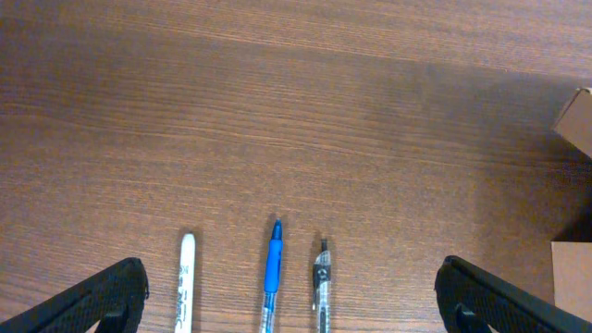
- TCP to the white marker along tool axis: 120 mm
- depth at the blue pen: 245 mm
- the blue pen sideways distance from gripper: left by 16 mm
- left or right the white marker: left
